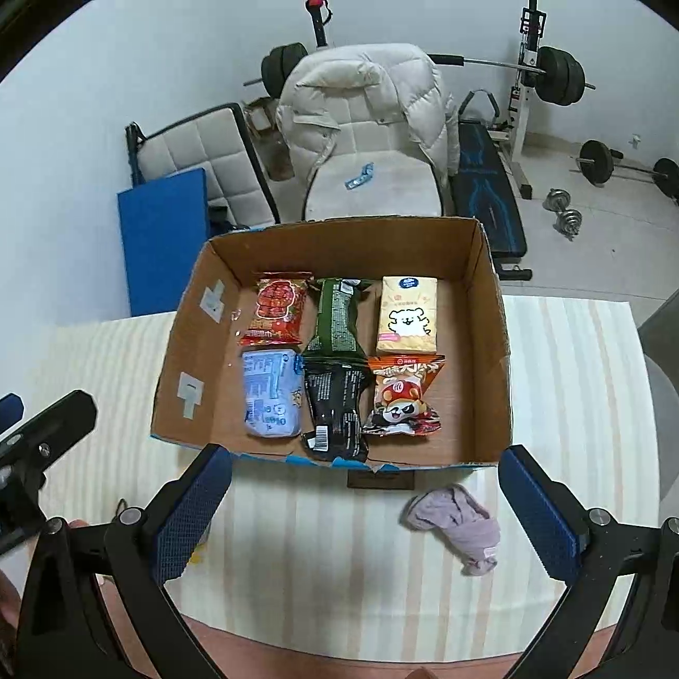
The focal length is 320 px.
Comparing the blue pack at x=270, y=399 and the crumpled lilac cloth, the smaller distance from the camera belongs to the crumpled lilac cloth.
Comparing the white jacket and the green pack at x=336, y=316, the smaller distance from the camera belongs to the green pack.
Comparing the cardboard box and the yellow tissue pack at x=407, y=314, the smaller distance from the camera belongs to the cardboard box.
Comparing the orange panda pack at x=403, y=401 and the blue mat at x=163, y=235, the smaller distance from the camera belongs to the orange panda pack.
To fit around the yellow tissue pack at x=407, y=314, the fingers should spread 6 centimetres.
